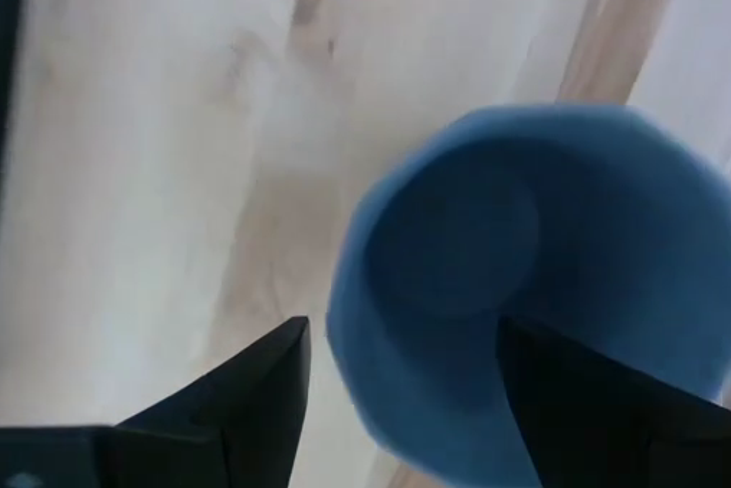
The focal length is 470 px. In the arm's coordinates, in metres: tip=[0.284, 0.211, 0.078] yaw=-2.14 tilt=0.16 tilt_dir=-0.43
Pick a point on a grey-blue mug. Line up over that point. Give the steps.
Grey-blue mug: pixel (553, 219)
Spot straight below the gripper: (389, 263)
Gap right in the image ≈ 0.060 m
Gap up in the image ≈ 0.019 m
Image right, in the arm's axes = (cos(yaw), sin(yaw)) = (cos(-2.14), sin(-2.14)) = (-0.539, -0.842)
Image up, in the arm's axes = (-sin(yaw), cos(yaw)) = (0.842, -0.539)
Move = gap right × image right + gap up × image up = 0.060 × (-0.539, -0.842) + 0.019 × (0.842, -0.539) = (-0.016, -0.061) m
Target = tip + move = (0.284, 0.211) + (-0.016, -0.061) = (0.268, 0.150) m
Length of the move = √((-0.016)² + (-0.061)²) = 0.063 m
Lined up before the move (within 0.02 m)? 0.063 ≥ 0.02, so no
